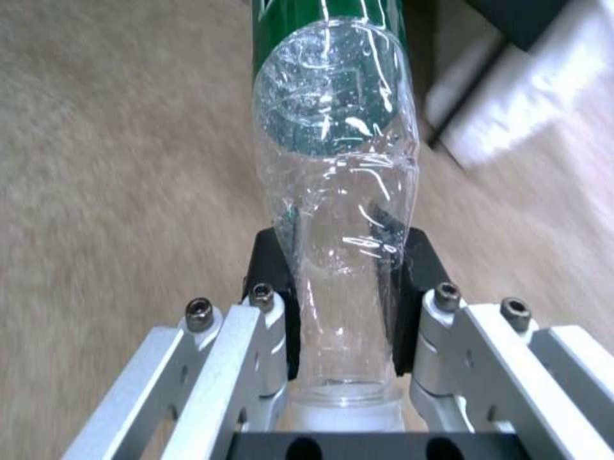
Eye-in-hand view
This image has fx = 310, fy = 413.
Query: Depth reading at the surface at x=203, y=108?
[a] 0.20m
[b] 1.90m
[c] 0.42m
[d] 0.89m
Result: c
Query: distance between the surface at x=37, y=203 and the surface at x=219, y=124?
[a] 0.80m
[b] 0.11m
[c] 0.21m
[d] 0.41m
Result: c
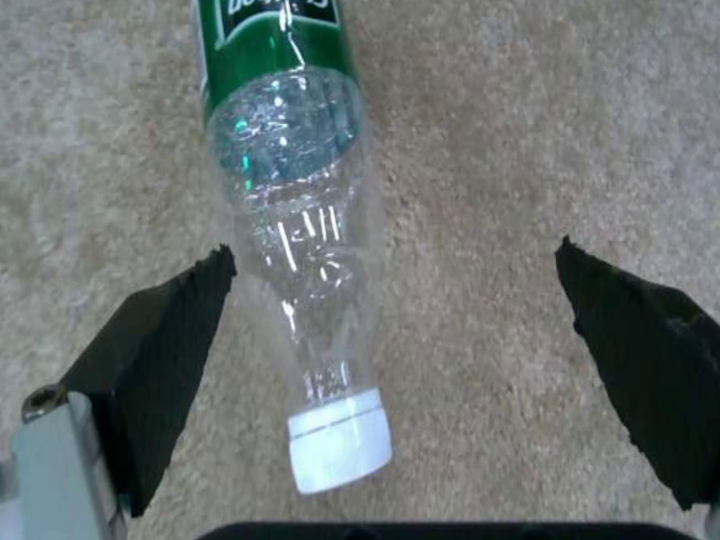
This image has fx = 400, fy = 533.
Query: Depth reading at the surface at x=116, y=354?
[a] 0.08m
[b] 0.11m
[c] 0.05m
[d] 0.04m
Result: a
Query: distance between the surface at x=300, y=325 and the surface at x=526, y=409?
[a] 0.17m
[b] 0.10m
Result: b
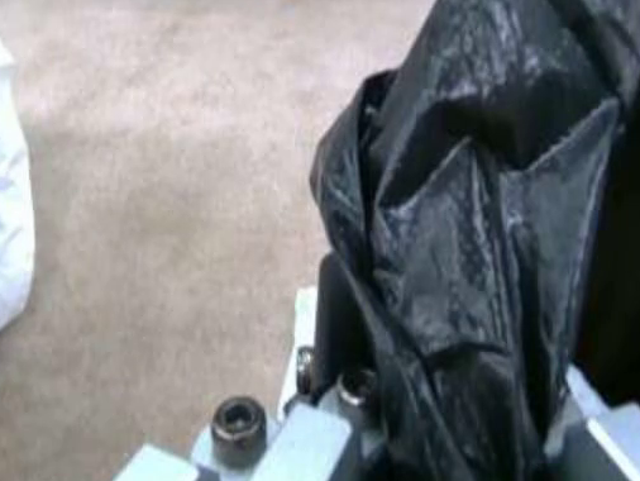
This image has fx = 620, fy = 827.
Query: Depth reading at the surface at x=287, y=234?
[a] 1.80m
[b] 0.56m
[c] 1.01m
[d] 0.31m
Result: c
Query: distance between the surface at x=287, y=234 and the black bag located at x=483, y=229?
[a] 0.92m
[b] 1.80m
Result: a
